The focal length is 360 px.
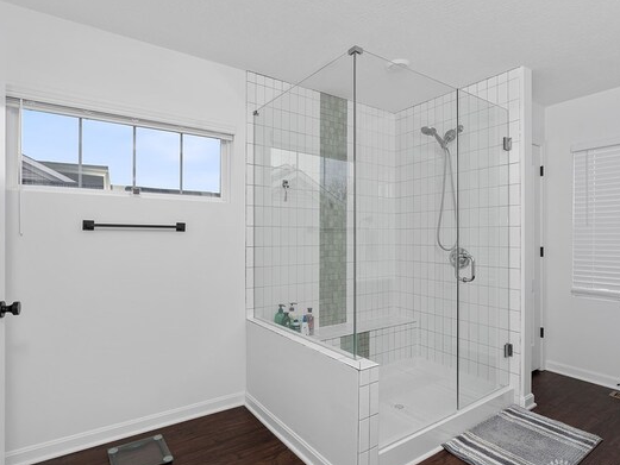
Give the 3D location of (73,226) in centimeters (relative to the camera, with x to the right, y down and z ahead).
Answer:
(-133, -3, 194)

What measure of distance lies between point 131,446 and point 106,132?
1856 mm

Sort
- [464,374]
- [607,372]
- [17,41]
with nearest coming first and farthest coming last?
[17,41], [464,374], [607,372]

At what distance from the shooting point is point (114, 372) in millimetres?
2066

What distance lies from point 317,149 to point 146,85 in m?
1.13

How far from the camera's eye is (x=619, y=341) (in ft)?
9.65

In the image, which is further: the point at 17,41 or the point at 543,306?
the point at 543,306

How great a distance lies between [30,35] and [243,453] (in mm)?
2543

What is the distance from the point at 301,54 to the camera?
2.32m

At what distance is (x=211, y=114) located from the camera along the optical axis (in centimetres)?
241

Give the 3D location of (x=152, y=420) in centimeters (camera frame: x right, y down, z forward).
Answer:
(-99, 118, 218)

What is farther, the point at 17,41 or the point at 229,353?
the point at 229,353

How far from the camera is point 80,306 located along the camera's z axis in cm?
196

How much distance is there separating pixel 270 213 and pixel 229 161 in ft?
1.62

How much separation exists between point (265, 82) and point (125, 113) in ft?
3.42

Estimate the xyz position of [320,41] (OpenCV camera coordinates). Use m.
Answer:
(0.06, -1.15, 2.17)

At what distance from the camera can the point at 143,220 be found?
2150 millimetres

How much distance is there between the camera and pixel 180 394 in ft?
7.51

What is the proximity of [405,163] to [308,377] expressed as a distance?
145cm

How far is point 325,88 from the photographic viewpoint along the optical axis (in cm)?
217

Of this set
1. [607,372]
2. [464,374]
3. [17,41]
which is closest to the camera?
[17,41]

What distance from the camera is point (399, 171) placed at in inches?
91.4

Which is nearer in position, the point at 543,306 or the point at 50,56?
the point at 50,56
